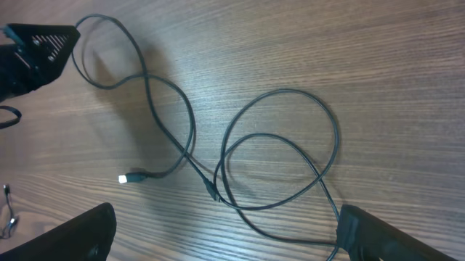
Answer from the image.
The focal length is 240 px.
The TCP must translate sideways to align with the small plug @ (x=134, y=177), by fifteen centimetres left.
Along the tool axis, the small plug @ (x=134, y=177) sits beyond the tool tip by twenty-three centimetres.
